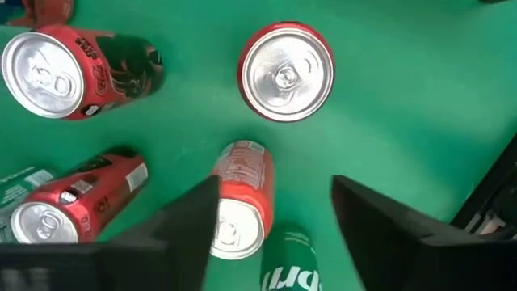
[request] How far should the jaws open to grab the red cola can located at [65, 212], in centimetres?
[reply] 5.9
